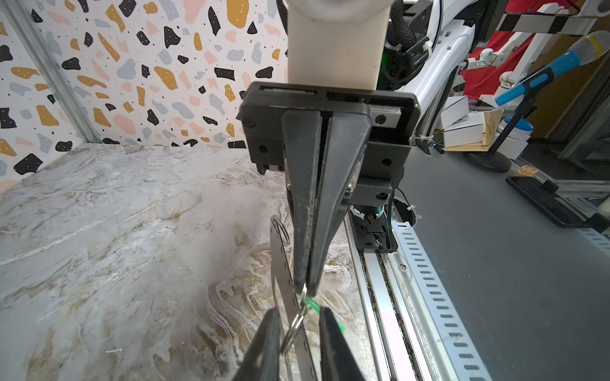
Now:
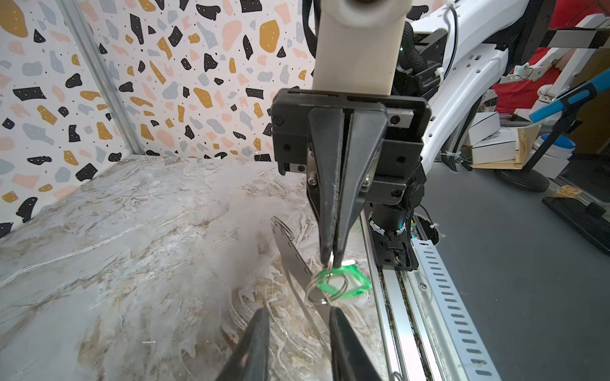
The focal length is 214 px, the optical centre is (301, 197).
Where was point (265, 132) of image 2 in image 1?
[238, 117]
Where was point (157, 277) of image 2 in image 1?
[121, 278]
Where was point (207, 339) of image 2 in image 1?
[183, 340]
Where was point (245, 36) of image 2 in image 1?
[210, 8]
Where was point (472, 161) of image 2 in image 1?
[444, 144]
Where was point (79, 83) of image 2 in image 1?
[9, 57]
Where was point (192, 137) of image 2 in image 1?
[156, 123]
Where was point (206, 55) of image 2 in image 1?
[166, 29]
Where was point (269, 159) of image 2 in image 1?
[244, 146]
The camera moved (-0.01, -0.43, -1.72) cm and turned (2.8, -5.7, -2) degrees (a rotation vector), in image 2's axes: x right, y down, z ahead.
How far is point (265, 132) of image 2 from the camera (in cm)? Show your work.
Same point in image 1: (238, 117)
Lens distortion: small
Corrected for the turn = (238, 117) rotated by (-2.8, 5.7, 2) degrees = (264, 129)
Disparity in y = 129 - 132 = -3 px, too small to triangulate
Depth ≈ 69.3 cm
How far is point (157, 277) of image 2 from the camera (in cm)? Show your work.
Same point in image 1: (121, 278)
Lens distortion: small
Corrected for the turn = (121, 278) rotated by (-2.8, 5.7, 2) degrees = (149, 278)
Disparity in x = 149 - 157 = -8 px, too small to triangulate
Depth ≈ 35.4 cm
